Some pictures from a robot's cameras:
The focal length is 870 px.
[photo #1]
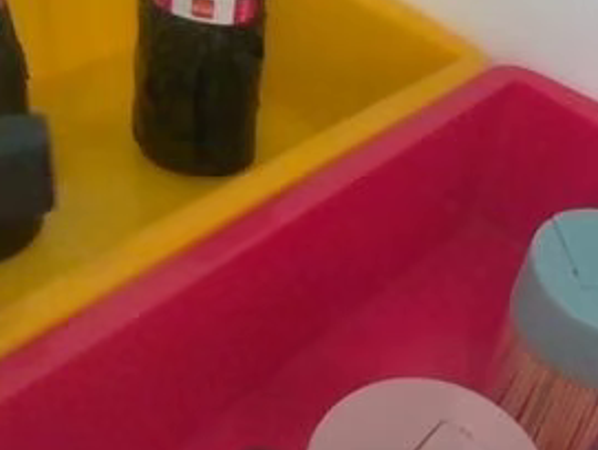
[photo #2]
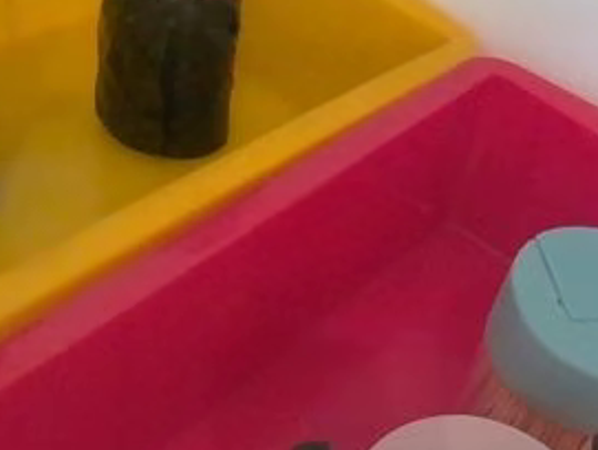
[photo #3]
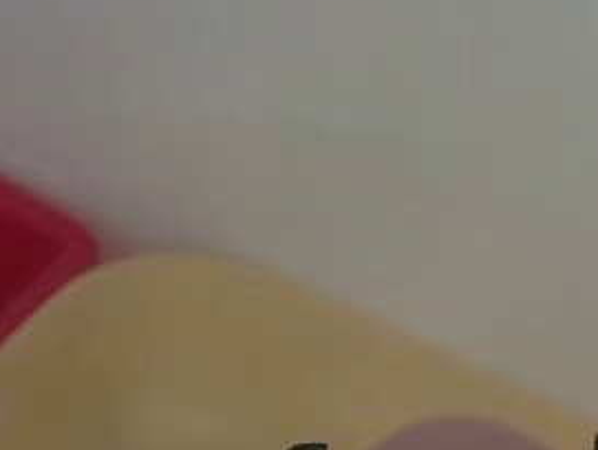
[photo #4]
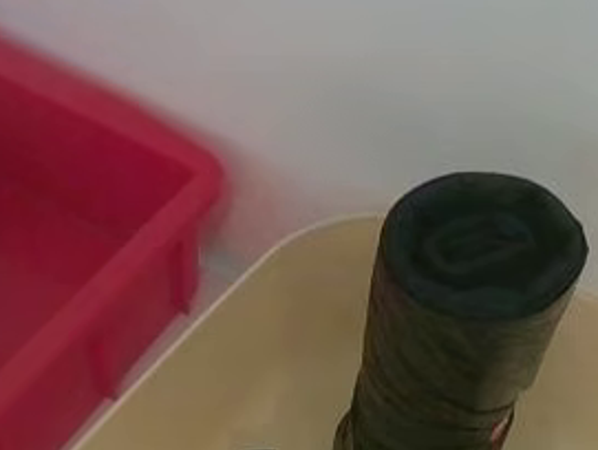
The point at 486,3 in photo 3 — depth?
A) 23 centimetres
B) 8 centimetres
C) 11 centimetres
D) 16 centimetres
A

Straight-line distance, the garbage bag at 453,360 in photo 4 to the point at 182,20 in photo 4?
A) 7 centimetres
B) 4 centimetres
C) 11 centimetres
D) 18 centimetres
D

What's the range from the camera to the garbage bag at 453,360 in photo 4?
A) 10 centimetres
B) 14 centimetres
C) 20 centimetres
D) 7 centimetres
C

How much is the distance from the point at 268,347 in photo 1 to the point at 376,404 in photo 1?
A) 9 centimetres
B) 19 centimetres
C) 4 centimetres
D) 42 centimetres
A

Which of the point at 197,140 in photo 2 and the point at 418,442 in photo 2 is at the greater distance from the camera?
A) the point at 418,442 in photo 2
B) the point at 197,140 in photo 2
B

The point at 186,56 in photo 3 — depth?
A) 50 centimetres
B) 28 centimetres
B

